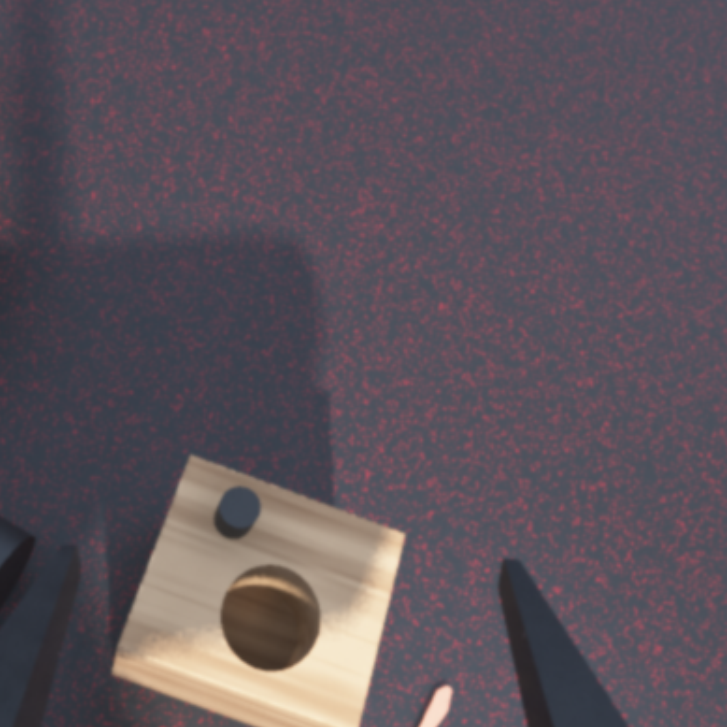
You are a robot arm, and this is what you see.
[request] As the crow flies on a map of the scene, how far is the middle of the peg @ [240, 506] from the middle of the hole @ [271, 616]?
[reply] 2.6cm
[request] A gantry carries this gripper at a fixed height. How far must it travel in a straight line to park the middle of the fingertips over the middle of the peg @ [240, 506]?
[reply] 2.5cm
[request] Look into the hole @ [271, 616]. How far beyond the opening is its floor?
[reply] 3.0cm
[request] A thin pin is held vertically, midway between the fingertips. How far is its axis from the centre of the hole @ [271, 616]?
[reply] 0.9cm
